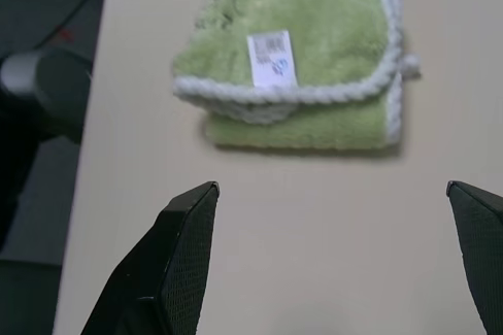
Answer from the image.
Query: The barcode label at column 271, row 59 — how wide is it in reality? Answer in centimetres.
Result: 2.6 centimetres
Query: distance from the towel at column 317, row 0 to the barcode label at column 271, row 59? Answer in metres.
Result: 0.062 metres
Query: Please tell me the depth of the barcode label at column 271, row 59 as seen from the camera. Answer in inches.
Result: 10.0 inches
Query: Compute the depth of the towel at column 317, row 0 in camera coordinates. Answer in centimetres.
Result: 27.9 centimetres
